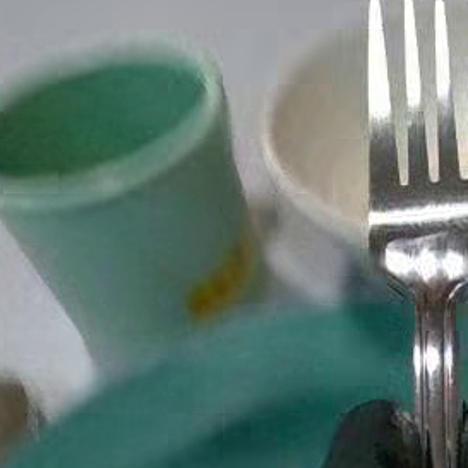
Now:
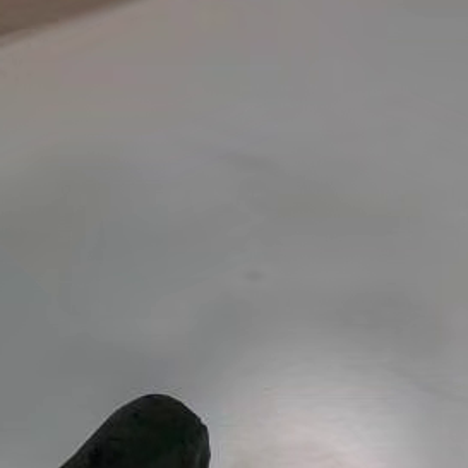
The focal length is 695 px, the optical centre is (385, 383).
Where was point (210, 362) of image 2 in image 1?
out of view
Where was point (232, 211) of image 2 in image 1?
out of view
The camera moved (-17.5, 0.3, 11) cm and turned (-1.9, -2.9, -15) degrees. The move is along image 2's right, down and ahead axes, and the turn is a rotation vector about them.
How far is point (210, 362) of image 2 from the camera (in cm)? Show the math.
Same point in image 1: out of view, so can't triangulate
Depth ~ 12.4 cm
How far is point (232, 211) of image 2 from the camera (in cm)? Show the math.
Same point in image 1: out of view, so can't triangulate
Depth ~ 14.3 cm
